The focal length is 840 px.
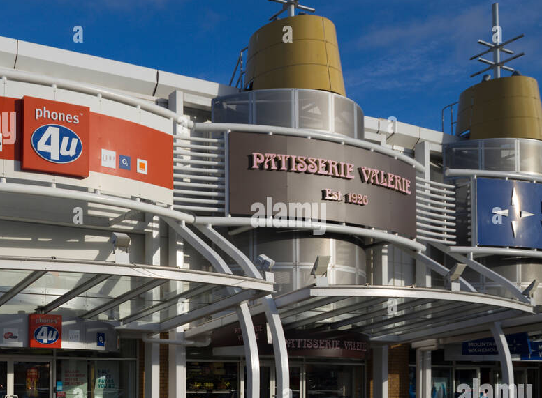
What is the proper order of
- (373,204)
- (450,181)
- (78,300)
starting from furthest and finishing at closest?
(450,181), (373,204), (78,300)

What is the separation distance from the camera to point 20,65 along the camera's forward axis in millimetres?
18778

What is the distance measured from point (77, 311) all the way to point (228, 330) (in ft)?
11.1

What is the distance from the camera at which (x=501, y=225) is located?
23.5m

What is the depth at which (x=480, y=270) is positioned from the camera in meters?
22.2

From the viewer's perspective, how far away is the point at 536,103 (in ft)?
83.4

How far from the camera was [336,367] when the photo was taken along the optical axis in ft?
73.8

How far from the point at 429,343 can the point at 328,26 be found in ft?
28.5

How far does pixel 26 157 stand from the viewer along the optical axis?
51.5 ft

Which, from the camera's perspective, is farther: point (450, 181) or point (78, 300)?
point (450, 181)

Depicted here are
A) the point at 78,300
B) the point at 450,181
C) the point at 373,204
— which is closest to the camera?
the point at 78,300

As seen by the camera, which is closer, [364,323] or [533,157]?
[364,323]

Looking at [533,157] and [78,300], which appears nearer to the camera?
[78,300]

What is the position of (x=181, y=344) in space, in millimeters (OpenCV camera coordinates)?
(-2019, 3280, 18776)

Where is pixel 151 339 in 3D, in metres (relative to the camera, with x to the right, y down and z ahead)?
(-2.65, 3.12, 18.47)

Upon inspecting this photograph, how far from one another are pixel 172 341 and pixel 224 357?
248 centimetres

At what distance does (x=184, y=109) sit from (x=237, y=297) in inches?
291

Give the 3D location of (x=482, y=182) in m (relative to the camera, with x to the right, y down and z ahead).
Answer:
(5.91, -0.45, 23.43)

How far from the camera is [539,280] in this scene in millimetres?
24136

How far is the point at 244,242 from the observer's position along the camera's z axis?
770 inches

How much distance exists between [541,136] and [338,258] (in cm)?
914

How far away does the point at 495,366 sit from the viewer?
26.1 meters

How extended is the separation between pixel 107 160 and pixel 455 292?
7.25 metres
